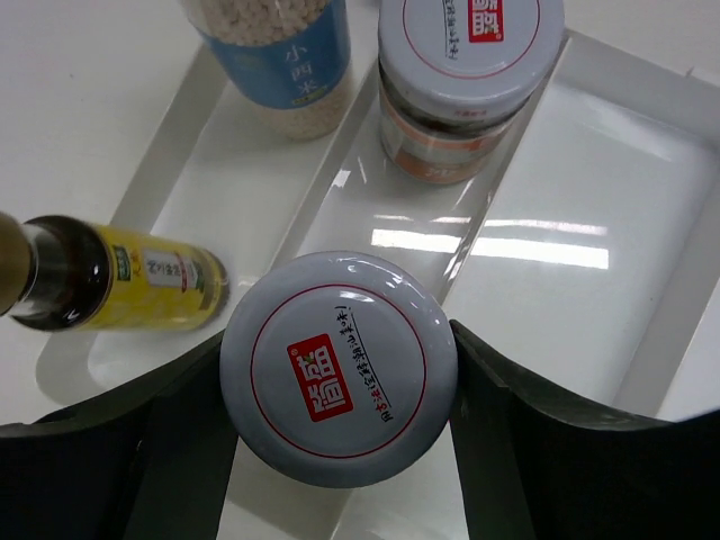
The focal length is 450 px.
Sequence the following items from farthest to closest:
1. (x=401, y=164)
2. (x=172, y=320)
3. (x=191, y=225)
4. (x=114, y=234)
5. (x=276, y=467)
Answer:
(x=191, y=225) > (x=401, y=164) > (x=172, y=320) > (x=114, y=234) > (x=276, y=467)

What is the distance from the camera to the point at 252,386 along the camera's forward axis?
0.111 metres

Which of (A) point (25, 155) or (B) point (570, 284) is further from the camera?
(A) point (25, 155)

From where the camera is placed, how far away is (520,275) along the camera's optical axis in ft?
0.752

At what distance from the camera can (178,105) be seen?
22.3 cm

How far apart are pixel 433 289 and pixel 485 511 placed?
14.4 centimetres

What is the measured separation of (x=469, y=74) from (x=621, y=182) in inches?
5.30

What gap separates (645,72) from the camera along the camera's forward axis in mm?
207

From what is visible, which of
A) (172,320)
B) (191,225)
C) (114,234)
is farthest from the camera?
(191,225)

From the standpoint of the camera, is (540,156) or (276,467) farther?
(540,156)

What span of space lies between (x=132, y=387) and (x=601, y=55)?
9.31 inches

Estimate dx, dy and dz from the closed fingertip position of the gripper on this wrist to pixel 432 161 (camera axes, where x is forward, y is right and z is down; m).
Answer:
(0.047, 0.036, -0.068)

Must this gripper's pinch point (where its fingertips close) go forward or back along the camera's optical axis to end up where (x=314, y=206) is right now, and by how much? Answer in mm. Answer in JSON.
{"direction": "forward", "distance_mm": 84}

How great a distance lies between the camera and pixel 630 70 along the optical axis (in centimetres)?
20.9

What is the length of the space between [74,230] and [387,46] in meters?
0.114

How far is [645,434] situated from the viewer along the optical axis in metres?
0.042

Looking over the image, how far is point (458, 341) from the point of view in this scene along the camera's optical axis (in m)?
0.120

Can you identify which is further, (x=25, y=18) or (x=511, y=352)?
(x=25, y=18)

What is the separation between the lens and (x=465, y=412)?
113mm

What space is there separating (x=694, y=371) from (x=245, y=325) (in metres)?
0.227

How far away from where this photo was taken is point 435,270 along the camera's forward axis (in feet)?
0.763

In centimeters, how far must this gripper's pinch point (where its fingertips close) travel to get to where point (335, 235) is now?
9.6

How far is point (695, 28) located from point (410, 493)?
0.290 m

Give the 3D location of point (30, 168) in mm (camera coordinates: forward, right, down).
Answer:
(252, -190, -60)

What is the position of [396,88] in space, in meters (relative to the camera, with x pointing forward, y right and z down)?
(0.153, 0.012, -0.064)

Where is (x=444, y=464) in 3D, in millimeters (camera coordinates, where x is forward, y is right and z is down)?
(224, 42, 97)

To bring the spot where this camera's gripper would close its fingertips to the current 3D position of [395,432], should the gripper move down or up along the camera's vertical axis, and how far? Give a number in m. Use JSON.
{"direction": "down", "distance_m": 0.021}
